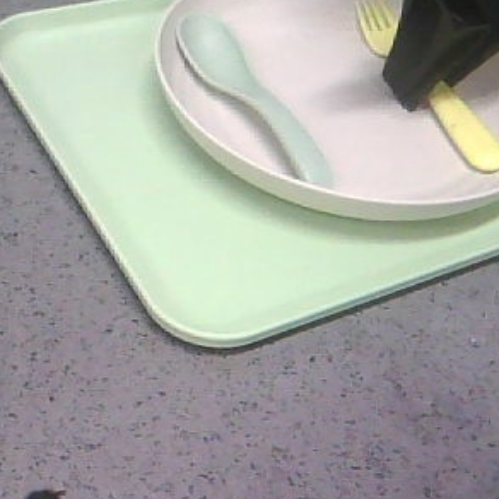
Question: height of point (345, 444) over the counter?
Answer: Its height is 0.0 inches.

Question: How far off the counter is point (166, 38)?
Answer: Its height is 0.8 inches.

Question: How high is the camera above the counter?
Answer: The camera is at 11.1 inches.

